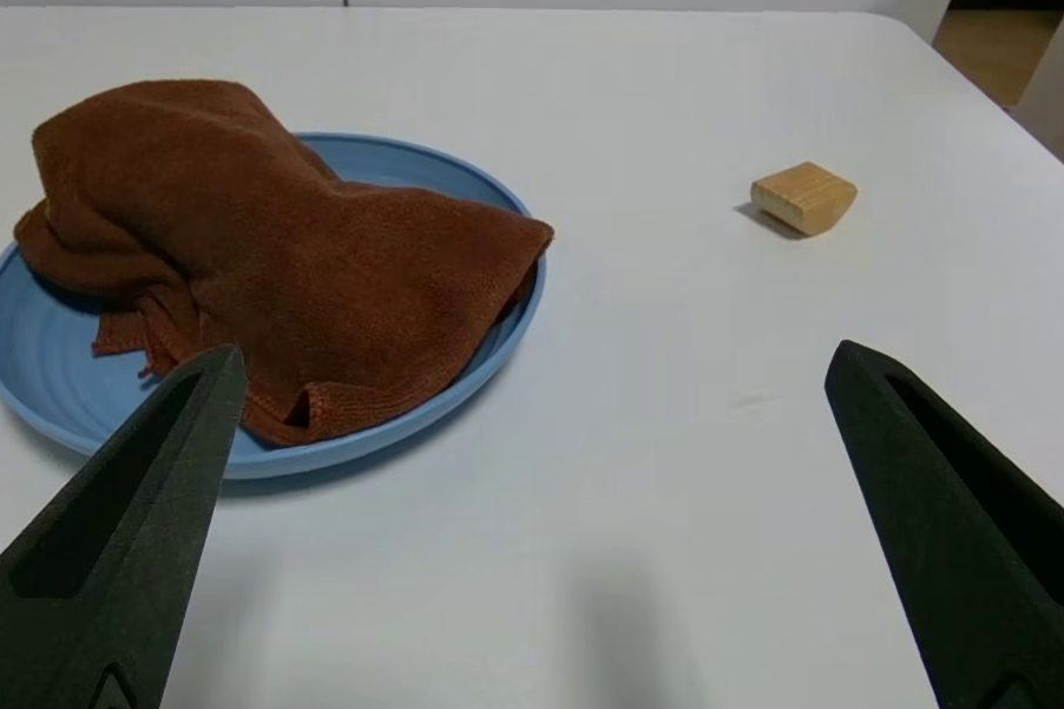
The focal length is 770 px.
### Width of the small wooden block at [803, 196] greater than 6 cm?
no

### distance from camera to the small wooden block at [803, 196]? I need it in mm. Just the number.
330

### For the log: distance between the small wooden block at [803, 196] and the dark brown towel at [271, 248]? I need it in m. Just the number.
0.229

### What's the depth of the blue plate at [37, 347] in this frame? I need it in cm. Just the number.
26.7

